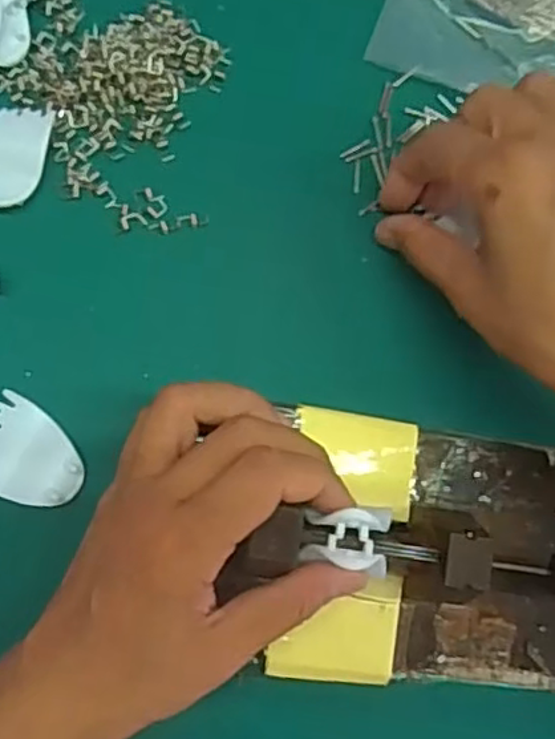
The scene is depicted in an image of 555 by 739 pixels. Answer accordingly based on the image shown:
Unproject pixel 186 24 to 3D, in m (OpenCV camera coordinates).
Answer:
(-0.041, -0.153, 0.348)

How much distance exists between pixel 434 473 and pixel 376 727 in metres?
0.106

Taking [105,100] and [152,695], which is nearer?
[152,695]

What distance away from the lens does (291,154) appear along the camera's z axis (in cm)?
35.1

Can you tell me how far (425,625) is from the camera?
32.1cm

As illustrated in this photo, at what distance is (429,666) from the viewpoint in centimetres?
31.8

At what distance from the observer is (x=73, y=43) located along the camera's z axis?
1.112ft

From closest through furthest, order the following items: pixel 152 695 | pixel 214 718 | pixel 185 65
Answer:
1. pixel 152 695
2. pixel 214 718
3. pixel 185 65

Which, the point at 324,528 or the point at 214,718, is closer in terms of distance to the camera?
the point at 324,528

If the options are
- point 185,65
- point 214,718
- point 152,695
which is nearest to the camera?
point 152,695

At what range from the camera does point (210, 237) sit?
0.339m

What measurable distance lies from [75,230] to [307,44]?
135 millimetres

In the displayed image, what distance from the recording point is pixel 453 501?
33.0 cm

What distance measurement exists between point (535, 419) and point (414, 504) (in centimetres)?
6.7

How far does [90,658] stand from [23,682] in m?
0.032

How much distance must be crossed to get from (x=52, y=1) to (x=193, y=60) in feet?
0.217

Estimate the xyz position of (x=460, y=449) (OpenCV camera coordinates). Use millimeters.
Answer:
(77, 34, 334)

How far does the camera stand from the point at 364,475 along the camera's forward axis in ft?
1.052

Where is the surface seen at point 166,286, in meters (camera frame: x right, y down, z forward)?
(-0.048, -0.036, 0.334)

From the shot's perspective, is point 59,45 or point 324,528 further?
point 59,45

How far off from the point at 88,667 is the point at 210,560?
5.5 centimetres

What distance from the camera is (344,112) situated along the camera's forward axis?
35.5 cm

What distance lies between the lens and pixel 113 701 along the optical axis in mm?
256
